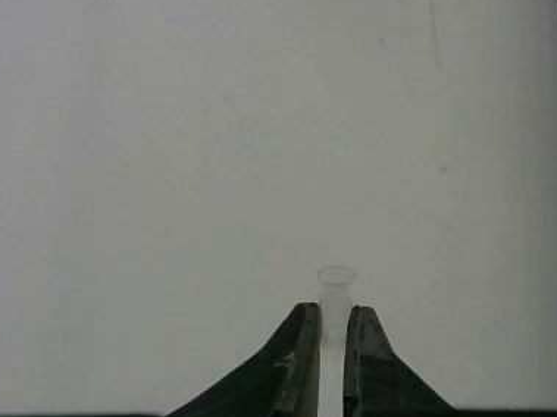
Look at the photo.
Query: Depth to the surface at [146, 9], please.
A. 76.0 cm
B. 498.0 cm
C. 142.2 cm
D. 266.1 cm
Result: A.
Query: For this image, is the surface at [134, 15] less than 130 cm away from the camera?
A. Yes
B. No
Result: A.
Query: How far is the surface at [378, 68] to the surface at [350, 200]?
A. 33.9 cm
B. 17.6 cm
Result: B.
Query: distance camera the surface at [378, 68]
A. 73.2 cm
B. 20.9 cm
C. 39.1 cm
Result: A.
